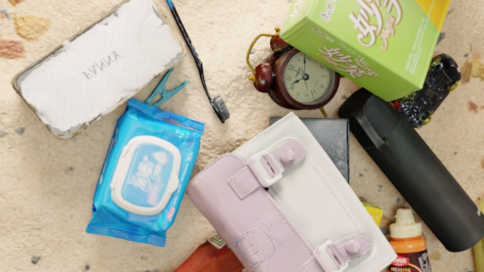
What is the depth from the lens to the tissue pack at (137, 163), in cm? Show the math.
Opposite edges: (167, 110), (123, 238)
True size parallel to the image plane: about 15.0 cm
Apparent size = sqrt((167 - 123)^2 + (238 - 110)^2) = 135 px
Focal length: about 650 px
Distance = focal length * true size / apparent size = 650 * 15.0 / 135 = 72.2 cm
